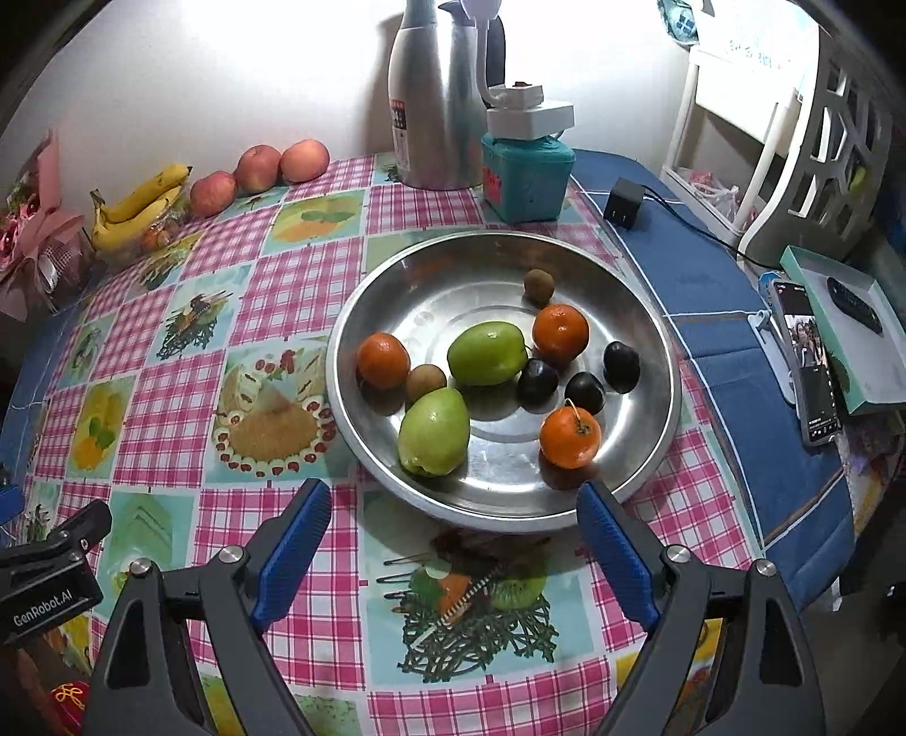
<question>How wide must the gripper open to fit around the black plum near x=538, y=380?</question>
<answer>The black plum near x=538, y=380 is approximately 0.024 m in width.</answer>
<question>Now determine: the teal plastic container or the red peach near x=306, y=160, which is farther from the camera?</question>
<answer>Measured from the camera, the farther of the teal plastic container and the red peach near x=306, y=160 is the red peach.</answer>
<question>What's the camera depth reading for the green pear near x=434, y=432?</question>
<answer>From the lens, the green pear near x=434, y=432 is about 0.180 m away.</answer>
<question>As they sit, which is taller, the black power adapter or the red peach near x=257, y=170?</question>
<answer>The one that's taller is the red peach.</answer>
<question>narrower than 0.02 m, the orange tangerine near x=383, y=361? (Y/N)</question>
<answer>N.</answer>
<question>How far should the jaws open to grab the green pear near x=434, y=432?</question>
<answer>The span of the green pear near x=434, y=432 from edge to edge is 0.038 m.</answer>
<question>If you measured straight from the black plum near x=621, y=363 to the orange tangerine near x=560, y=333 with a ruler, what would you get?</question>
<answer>A straight line from the black plum near x=621, y=363 to the orange tangerine near x=560, y=333 would be 0.050 m long.</answer>
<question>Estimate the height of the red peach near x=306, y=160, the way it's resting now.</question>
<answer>The red peach near x=306, y=160 stands 0.054 m high.</answer>
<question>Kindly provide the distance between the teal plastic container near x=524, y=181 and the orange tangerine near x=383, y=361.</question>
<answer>The distance from the teal plastic container near x=524, y=181 to the orange tangerine near x=383, y=361 is 0.227 m.</answer>
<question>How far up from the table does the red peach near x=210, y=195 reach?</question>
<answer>The red peach near x=210, y=195 stands 0.056 m high.</answer>
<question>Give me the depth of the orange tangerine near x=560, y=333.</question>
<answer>The photo places the orange tangerine near x=560, y=333 at a depth of 0.217 m.</answer>
